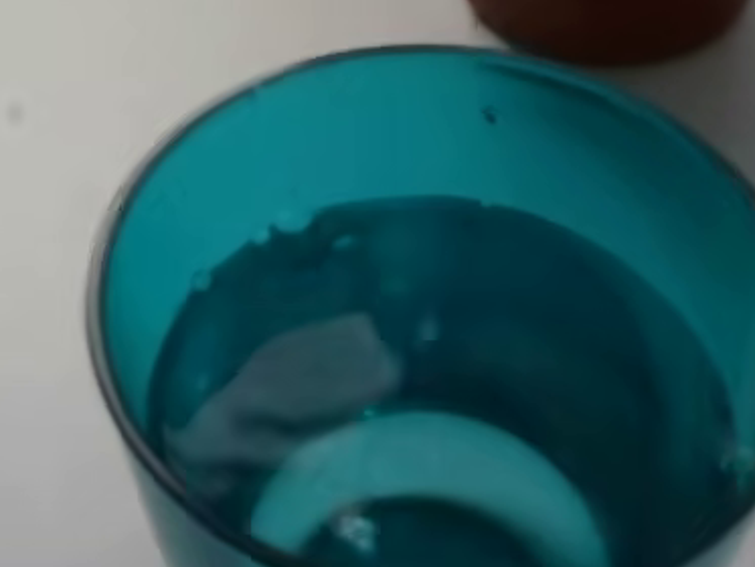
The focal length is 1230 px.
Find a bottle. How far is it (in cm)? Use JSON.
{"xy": [579, 7], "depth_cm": 26.7}
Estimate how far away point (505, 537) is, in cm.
20.8
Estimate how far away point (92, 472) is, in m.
0.224
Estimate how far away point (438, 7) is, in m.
0.291
